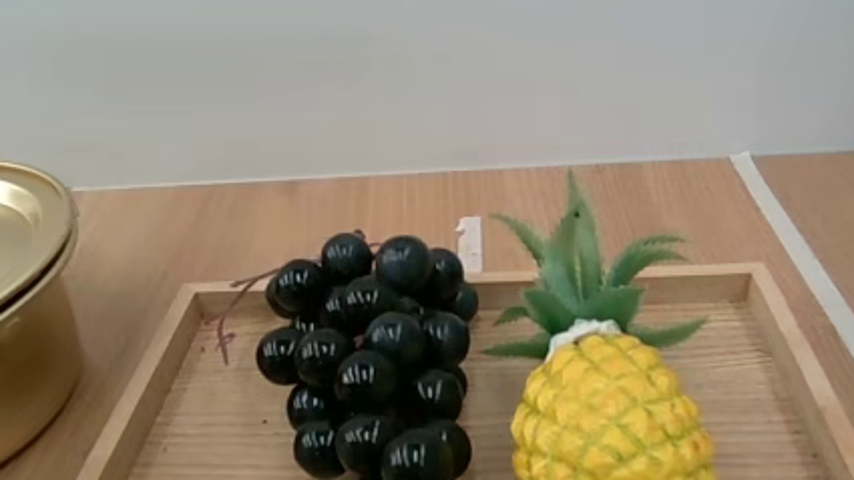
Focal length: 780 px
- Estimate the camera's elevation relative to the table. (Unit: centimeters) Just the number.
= 21.8
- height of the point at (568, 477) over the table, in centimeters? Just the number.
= 5.4
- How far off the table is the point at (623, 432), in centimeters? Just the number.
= 6.4
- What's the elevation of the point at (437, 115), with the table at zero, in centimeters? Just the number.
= 3.6
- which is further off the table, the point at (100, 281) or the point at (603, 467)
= point at (603, 467)
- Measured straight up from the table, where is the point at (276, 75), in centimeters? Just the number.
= 6.7
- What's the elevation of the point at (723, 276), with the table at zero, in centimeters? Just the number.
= 2.2
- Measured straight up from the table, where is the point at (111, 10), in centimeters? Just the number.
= 11.0
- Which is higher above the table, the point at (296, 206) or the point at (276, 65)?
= point at (276, 65)
